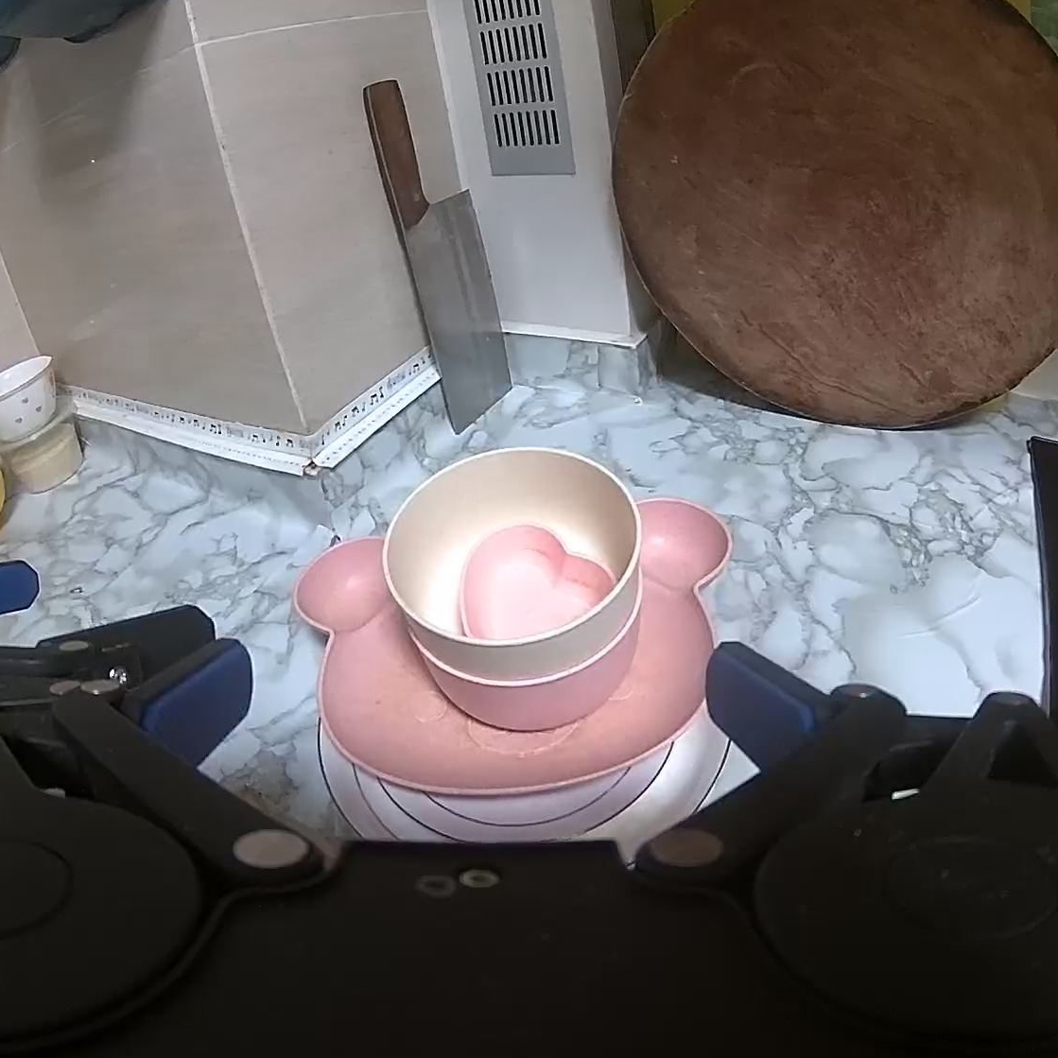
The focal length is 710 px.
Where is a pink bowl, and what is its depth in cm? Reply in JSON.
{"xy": [535, 690], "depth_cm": 28.9}
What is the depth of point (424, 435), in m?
0.593
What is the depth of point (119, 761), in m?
0.067
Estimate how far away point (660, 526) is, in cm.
39.3
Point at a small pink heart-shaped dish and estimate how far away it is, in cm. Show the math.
Position in the image: (530, 586)
Opposite edges: (458, 590), (605, 568)
Size in the image = √((605 − 458)² + (590 − 568)²) = 149 px
Actual size ≈ 7.0 cm
Depth = focal length × actual size ÷ size in the image = 710 × 7.0 ÷ 149 = 33.4 cm
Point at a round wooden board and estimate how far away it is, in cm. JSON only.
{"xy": [857, 189], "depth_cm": 41.1}
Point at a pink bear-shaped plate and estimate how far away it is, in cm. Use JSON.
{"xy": [393, 719], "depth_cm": 34.1}
